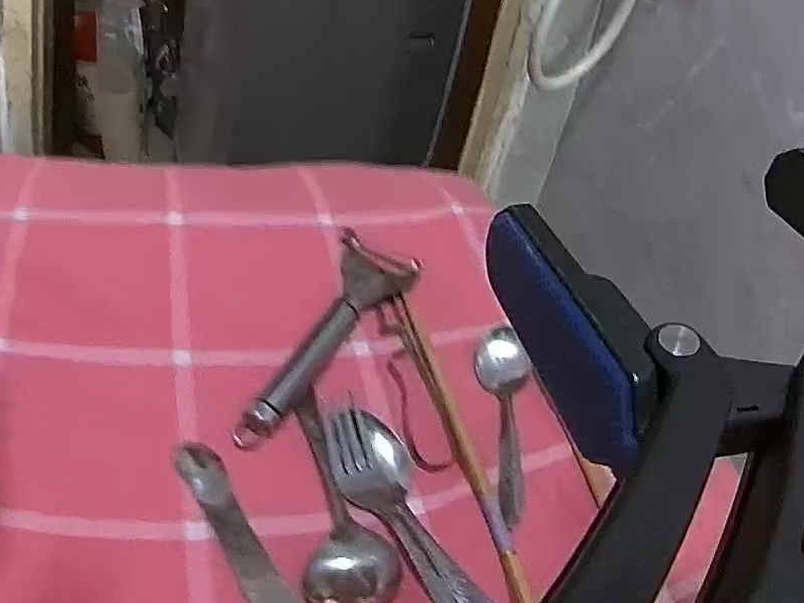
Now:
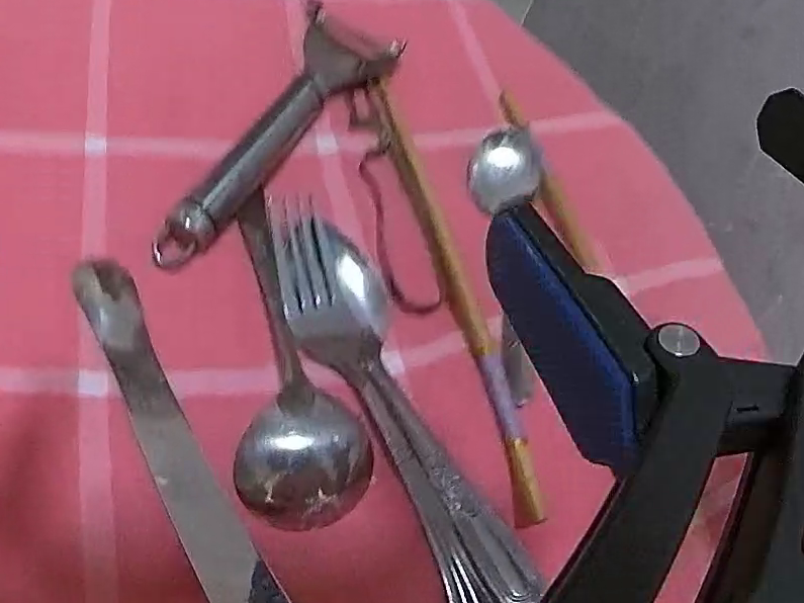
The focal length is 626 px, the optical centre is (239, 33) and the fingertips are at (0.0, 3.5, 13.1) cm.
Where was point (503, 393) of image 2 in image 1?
[498, 523]
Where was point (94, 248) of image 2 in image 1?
[188, 436]
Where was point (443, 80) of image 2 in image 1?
[454, 287]
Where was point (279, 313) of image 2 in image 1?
[329, 476]
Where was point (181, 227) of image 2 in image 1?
[253, 417]
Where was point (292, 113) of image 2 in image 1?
[334, 326]
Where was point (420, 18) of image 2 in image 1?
[436, 234]
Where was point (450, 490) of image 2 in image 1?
[459, 590]
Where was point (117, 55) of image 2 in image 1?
[192, 283]
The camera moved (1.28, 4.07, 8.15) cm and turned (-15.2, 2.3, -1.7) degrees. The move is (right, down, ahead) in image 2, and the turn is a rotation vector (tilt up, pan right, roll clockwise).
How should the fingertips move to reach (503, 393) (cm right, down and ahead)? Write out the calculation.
Match in image 1: (498, 523)
Lens distortion: too large to triangulate
Depth by eye ~ 17.6 cm
Right of the camera ~ 9.1 cm
Down from the camera ~ 12.4 cm
Offset = (right, down, depth) - fingertips = (9.1, 12.4, 17.6) - (0.0, 3.5, 13.1) = (9.1, 8.9, 4.5) cm
Would the fingertips close on that exact spot? no
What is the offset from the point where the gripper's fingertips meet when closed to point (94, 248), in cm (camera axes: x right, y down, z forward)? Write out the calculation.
Match in image 1: (188, 436)
Lens distortion: noticeable, but triangulation still works here
Without the rotation = (188, 436) rotated by (15.2, -2.3, 1.7) degrees = (162, 231)
Parallax in x = 162 - 94 = 68 px
Pixels from centre = 162 - 239 = -77 px
Depth = (focal length * move right - pixels from centre * move ahead) / parallax = (626 * 1.28 - (-77) * 8.15) / 68 = (801.28 - (-627.55)) / 68 = 1428.83 / 68 = 21.0 cm
Right of the camera ~ -5.2 cm
Down from the camera ~ 7.7 cm
Offset = (right, down, depth) - fingertips = (-5.2, 7.7, 21.0) - (0.0, 3.5, 13.1) = (-5.2, 4.2, 7.9) cm
Would the fingertips close on that exact spot? no
